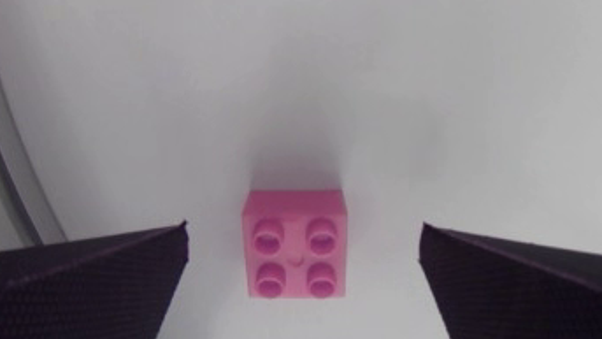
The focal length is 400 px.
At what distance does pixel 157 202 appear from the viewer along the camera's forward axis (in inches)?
5.43

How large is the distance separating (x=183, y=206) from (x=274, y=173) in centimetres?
3.6

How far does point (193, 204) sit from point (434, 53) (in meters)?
0.10

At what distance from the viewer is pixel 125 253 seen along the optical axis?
2.94 inches

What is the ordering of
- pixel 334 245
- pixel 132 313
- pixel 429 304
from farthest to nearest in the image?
pixel 429 304 → pixel 334 245 → pixel 132 313

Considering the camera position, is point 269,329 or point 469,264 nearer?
point 469,264

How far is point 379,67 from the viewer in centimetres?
12.2

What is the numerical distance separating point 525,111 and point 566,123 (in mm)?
20

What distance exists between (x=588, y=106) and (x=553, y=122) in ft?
0.06

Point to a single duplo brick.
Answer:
[295,245]

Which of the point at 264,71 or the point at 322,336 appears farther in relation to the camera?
the point at 322,336

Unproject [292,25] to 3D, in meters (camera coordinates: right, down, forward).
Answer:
(-0.003, -0.044, 0.118)

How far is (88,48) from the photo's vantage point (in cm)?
12.0

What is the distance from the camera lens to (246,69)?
12.3 cm

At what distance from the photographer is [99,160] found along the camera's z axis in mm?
133

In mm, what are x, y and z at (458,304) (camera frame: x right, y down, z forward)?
(37, 33, 86)

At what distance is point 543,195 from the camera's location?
0.445 ft

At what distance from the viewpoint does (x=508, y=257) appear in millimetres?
66
